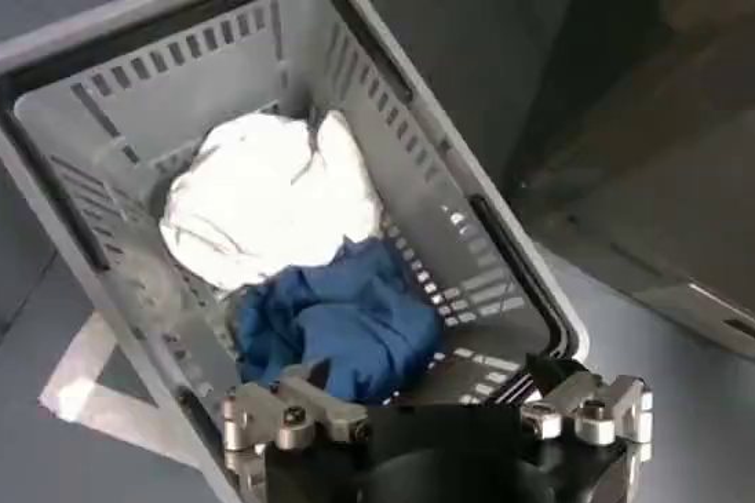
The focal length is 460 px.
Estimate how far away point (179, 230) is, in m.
0.379
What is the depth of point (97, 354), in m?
0.370
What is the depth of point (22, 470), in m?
0.350
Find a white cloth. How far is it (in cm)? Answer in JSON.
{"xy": [233, 226], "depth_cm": 38.2}
